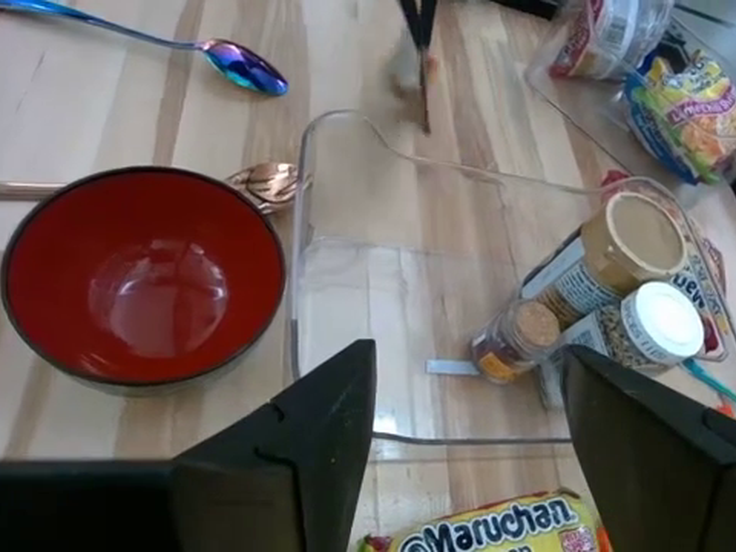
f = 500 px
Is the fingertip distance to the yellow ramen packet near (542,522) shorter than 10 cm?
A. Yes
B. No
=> B.
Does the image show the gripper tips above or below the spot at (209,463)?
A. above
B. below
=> A.
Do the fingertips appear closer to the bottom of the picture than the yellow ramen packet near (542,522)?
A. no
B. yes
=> A.
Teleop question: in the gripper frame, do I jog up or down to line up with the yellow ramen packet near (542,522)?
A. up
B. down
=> B.
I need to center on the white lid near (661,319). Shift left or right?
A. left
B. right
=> B.
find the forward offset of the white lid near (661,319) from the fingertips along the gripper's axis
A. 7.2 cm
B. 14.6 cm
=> B.
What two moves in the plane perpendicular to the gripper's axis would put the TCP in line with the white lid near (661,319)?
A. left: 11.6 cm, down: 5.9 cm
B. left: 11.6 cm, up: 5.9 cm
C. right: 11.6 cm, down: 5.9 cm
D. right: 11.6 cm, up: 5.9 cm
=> C.
